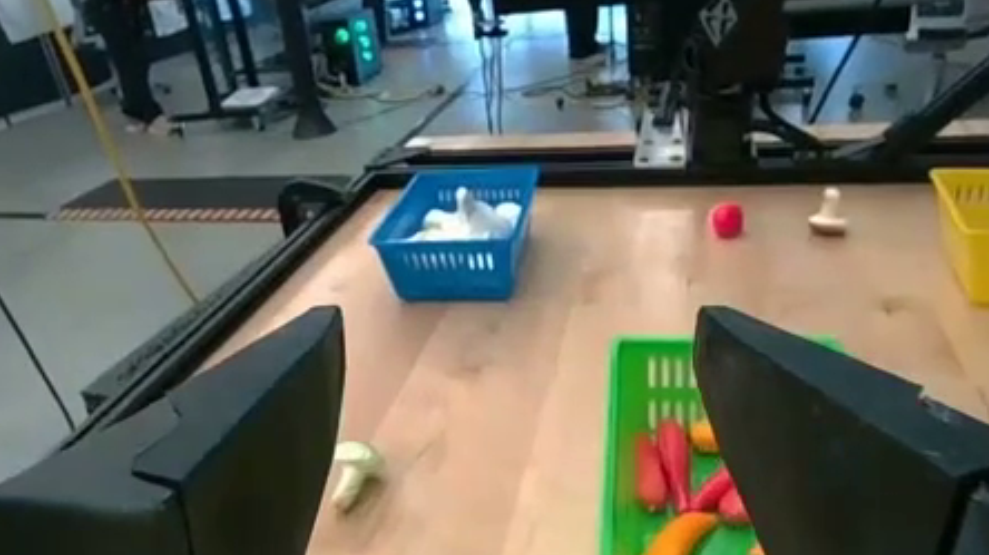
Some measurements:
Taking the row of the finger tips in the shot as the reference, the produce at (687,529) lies below it.
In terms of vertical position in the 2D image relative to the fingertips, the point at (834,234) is further up.
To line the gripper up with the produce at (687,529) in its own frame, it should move 3.6 in to the right and 7.1 in down.
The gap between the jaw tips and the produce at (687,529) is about 10.2 in.
